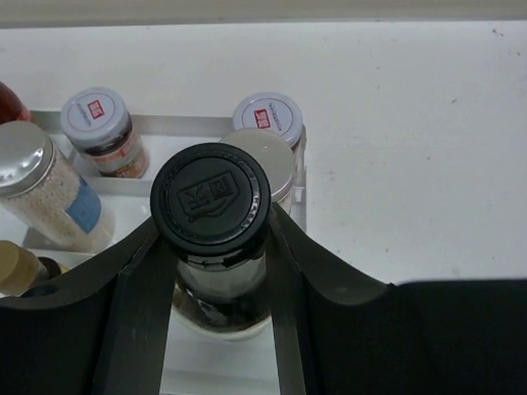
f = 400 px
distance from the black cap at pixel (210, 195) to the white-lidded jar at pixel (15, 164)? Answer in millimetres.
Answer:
Around 229 millimetres, point to point.
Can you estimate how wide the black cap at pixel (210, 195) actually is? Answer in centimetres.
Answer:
Around 3.0 centimetres, I'd say.
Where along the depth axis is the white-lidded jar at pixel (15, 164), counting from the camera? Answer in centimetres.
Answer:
That's 27.8 centimetres.
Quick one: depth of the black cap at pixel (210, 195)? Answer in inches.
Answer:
4.0 inches.
